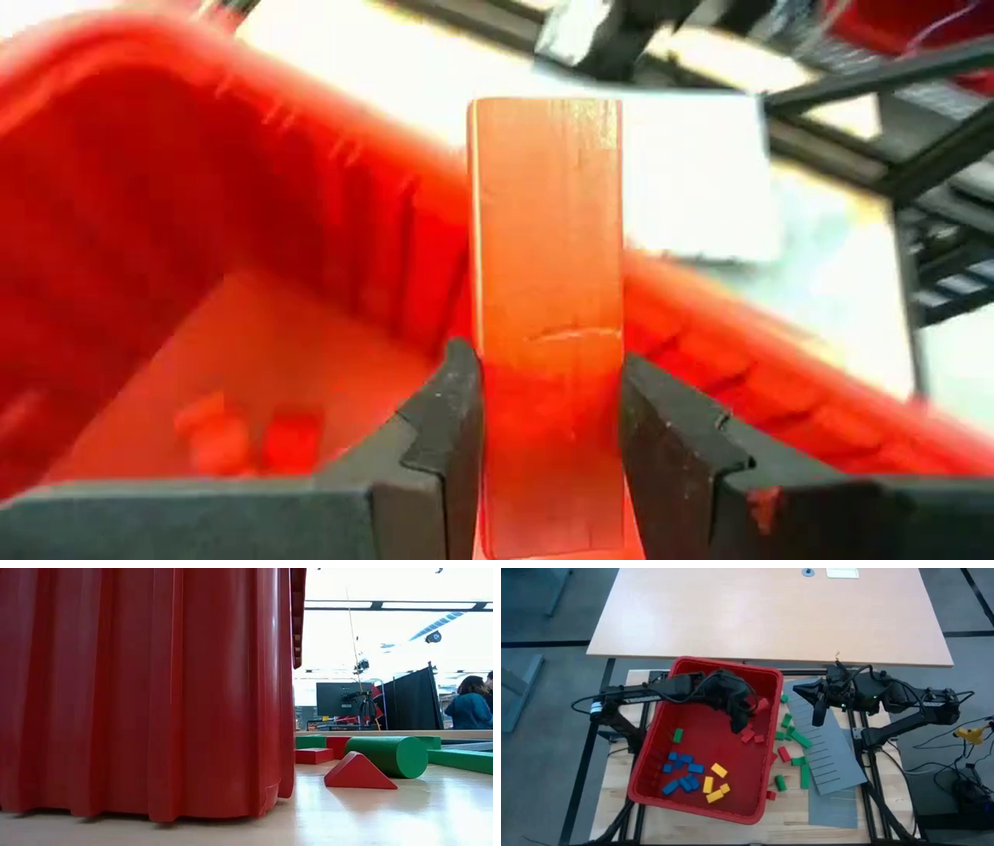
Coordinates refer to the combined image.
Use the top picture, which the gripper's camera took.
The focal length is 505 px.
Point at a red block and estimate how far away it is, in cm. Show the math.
Position in the image: (544, 313)
Edge pixels: (476, 329), (621, 327)
Size in the image = √((621 − 476)² + (329 − 327)²) = 145 px
Actual size ≈ 2.9 cm
Distance from the camera = focal length × actual size ÷ size in the image = 505 × 2.9 ÷ 145 = 10.1 cm
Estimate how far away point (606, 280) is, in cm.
10.1
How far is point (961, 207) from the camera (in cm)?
58.2
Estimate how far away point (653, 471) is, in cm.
8.1
